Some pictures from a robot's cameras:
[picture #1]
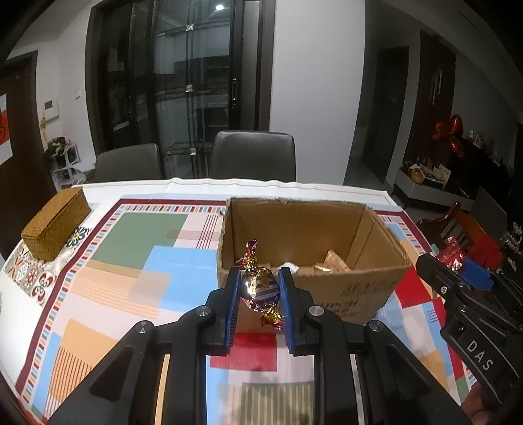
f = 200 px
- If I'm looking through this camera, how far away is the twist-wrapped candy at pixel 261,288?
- Maybe 4.3 inches.
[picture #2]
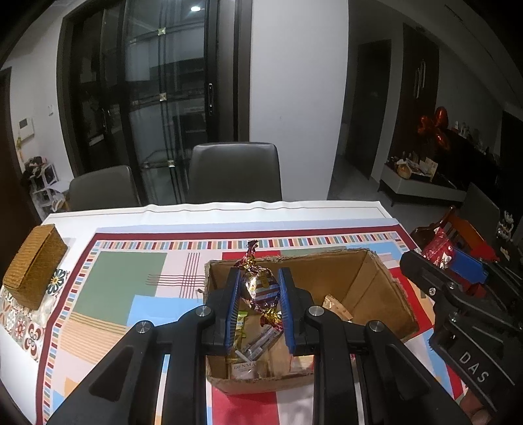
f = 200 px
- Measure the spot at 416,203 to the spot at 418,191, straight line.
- Straight line: 15.2 inches.
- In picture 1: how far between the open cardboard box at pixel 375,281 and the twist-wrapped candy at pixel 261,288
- Straight line: 6.4 inches.
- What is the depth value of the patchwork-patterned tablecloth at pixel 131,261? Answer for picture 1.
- Maybe 14.6 inches.
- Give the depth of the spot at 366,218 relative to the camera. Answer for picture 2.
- The spot at 366,218 sits about 22.8 inches away.
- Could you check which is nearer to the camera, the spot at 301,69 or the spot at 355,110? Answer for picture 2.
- It's the spot at 301,69.
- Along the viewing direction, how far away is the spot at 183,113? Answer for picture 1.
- It's about 50.5 inches away.
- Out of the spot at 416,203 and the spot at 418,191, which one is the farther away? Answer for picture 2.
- It's the spot at 416,203.
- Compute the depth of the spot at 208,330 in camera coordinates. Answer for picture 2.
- I'd say 2.8 inches.
